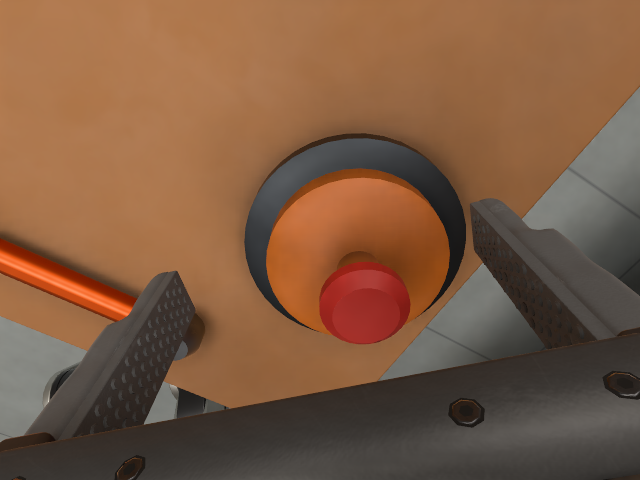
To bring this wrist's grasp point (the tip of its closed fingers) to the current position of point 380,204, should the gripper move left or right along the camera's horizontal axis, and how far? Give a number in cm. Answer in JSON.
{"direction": "right", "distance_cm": 2.4}

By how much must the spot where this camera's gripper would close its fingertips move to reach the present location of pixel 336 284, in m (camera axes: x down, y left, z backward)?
(0.009, -0.005, 0.001)

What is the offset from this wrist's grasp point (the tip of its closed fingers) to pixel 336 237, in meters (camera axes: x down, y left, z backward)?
(-0.009, -0.006, -0.025)

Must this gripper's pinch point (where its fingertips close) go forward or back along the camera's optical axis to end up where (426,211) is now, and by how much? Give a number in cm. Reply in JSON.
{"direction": "forward", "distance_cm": 2.2}

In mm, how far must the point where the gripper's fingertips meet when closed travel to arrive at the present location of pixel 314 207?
29

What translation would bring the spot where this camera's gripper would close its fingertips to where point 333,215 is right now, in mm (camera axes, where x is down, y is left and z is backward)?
(-18, -4, -20)

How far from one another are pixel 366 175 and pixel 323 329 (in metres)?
0.081

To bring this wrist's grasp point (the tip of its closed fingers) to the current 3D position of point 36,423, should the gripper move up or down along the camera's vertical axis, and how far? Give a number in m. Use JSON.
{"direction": "down", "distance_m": 0.036}

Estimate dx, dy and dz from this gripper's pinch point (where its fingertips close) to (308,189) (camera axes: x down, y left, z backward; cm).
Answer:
(-3.0, 0.6, -2.4)

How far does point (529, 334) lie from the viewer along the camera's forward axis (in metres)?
1.277

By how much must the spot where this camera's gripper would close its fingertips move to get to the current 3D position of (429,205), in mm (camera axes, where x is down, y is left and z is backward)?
(-23, -47, -23)

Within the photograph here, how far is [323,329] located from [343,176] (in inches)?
3.10

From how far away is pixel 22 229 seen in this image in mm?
211

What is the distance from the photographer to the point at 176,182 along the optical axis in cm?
20.0

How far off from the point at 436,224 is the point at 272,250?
75 millimetres

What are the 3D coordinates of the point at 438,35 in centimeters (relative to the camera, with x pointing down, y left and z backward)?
(-8.7, -5.1, -17.1)

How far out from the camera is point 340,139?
180 mm

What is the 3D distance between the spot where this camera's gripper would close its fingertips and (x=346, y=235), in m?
0.028

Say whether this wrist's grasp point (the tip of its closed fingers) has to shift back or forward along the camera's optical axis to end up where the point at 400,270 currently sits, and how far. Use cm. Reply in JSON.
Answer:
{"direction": "forward", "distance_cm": 3.3}

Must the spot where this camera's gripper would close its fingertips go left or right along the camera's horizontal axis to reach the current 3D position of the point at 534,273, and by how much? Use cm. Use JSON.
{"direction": "right", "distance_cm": 5.2}
